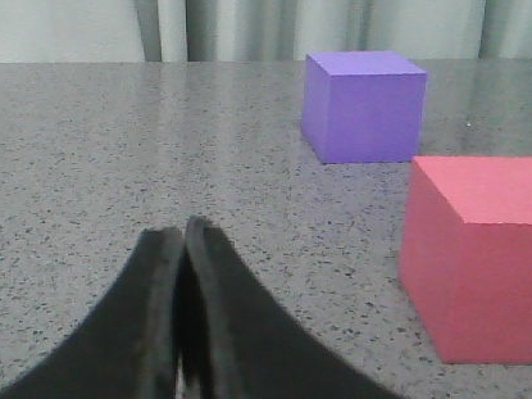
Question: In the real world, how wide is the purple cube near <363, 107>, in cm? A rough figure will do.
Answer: 8 centimeters

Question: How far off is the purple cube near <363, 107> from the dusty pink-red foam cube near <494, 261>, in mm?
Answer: 184 millimeters

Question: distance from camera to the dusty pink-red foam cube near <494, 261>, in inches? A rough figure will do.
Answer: 9 inches

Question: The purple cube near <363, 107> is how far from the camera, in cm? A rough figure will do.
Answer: 39 centimeters

